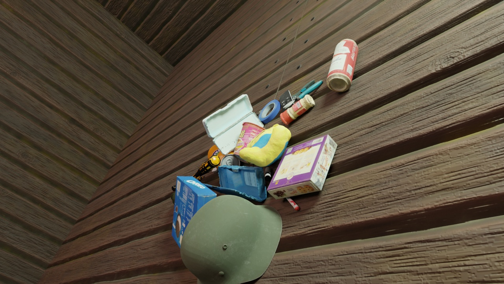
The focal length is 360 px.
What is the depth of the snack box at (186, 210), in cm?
105.1
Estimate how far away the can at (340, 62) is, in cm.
102.2
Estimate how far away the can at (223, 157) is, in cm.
122.2
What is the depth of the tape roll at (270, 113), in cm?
126.1
